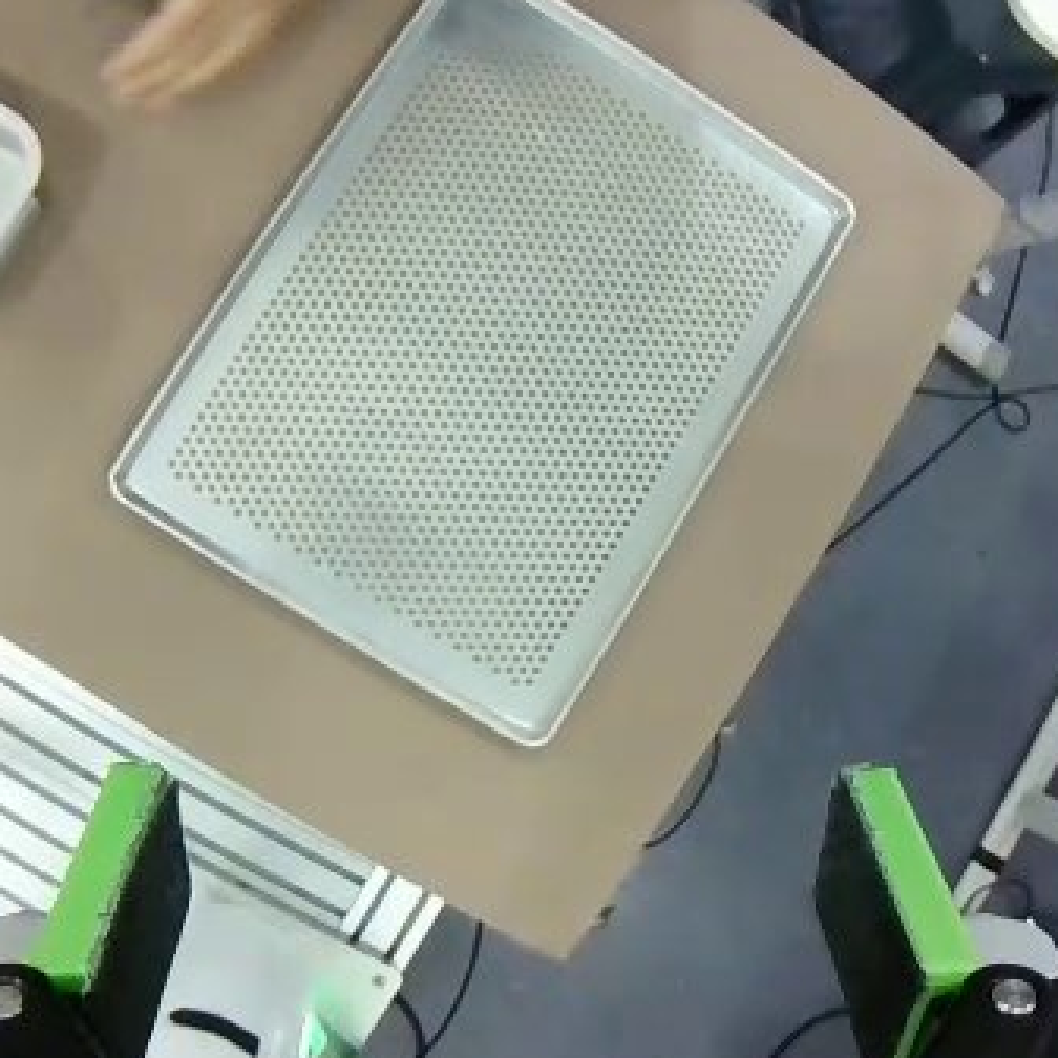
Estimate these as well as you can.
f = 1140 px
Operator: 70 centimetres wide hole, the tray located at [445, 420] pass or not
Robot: yes
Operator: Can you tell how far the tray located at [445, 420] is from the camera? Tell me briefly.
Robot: The depth of the tray located at [445, 420] is 67.8 centimetres.
